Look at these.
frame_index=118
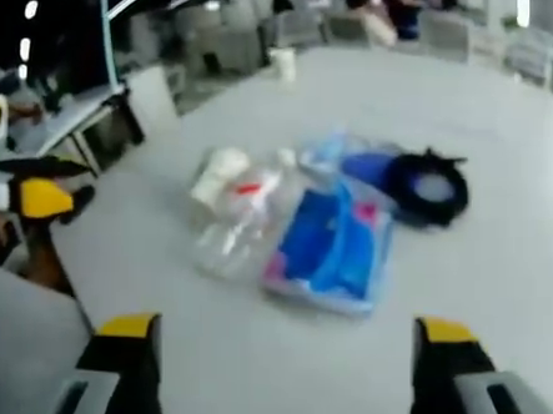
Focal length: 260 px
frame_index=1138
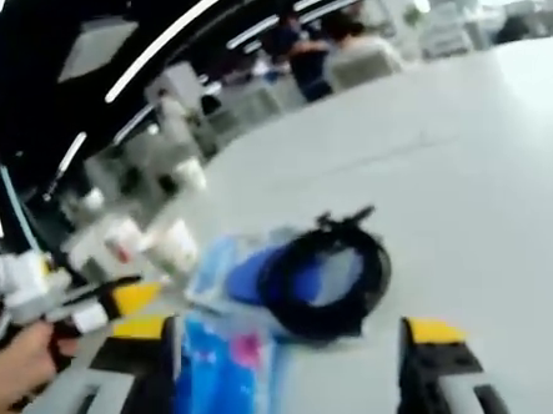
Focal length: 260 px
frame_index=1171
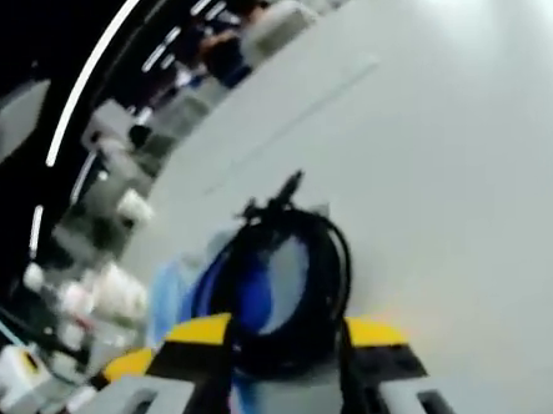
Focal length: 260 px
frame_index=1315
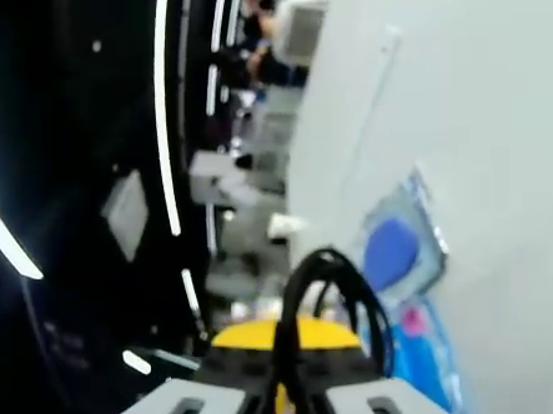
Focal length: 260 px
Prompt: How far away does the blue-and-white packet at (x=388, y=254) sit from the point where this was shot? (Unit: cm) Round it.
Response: 27

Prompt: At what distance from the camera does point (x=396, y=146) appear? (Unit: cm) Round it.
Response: 30

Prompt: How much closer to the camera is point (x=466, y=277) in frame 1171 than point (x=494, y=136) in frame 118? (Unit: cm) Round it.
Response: 26

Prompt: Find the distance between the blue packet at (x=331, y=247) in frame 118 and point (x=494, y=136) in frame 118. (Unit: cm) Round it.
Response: 41

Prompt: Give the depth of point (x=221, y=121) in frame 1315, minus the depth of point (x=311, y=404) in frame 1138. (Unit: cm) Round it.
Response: 417

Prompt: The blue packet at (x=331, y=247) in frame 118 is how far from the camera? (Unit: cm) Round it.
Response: 23

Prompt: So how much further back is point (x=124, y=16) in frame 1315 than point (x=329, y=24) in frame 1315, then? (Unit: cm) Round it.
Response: 166

